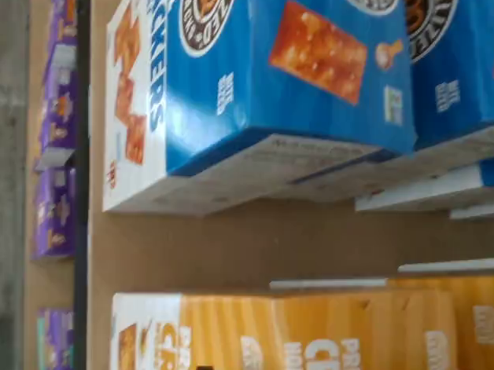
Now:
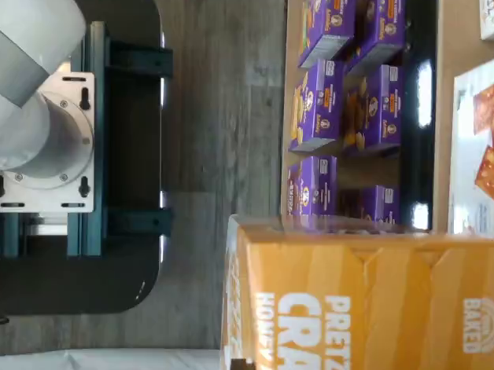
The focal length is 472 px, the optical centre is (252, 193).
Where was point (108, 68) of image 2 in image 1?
out of view
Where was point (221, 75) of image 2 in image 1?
out of view
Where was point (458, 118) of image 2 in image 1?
[109, 58]
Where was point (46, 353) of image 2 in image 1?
out of view
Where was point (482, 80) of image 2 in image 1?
[121, 11]
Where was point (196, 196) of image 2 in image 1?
out of view
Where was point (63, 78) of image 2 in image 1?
out of view
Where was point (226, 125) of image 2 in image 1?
out of view
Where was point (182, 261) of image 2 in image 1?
out of view
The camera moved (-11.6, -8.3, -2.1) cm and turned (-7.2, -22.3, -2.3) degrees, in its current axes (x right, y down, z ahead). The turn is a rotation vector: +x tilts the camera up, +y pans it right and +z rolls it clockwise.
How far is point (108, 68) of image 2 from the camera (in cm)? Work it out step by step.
Same point in image 1: out of view, so can't triangulate
Depth: about 66.4 cm
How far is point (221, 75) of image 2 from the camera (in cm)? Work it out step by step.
Same point in image 1: out of view, so can't triangulate
Depth: about 108.1 cm
